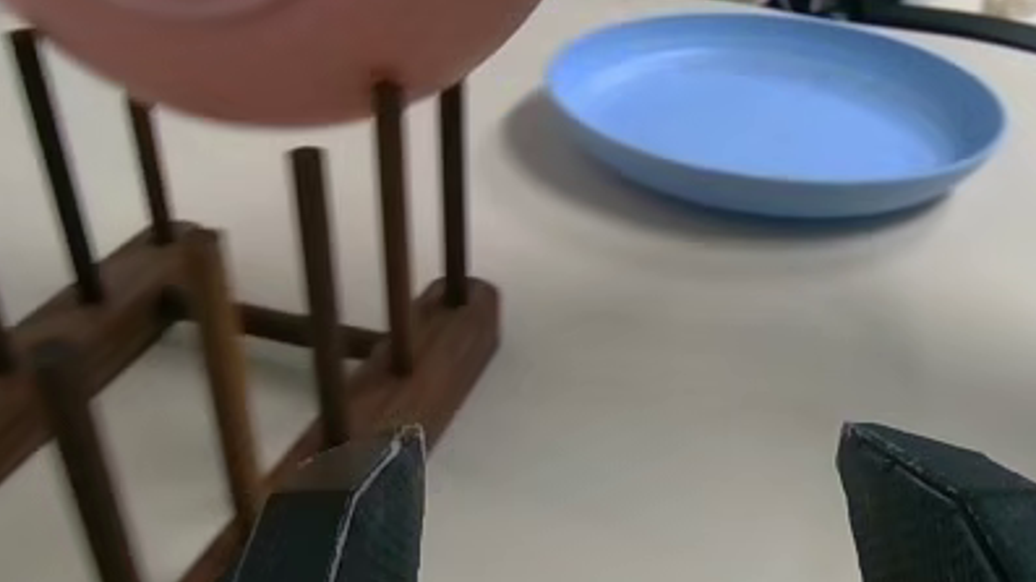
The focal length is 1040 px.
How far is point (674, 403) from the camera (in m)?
0.301
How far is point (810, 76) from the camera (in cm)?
51.8
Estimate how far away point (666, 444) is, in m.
0.284
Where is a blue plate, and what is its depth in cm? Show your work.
Location: (789, 118)
Opposite edges: (550, 86), (995, 144)
Size in the image = √((995 − 550)² + (144 − 86)²) = 449 px
True size ≈ 19.0 cm
Depth = focal length × true size / size in the image = 1040 × 19.0 / 449 = 44.0 cm
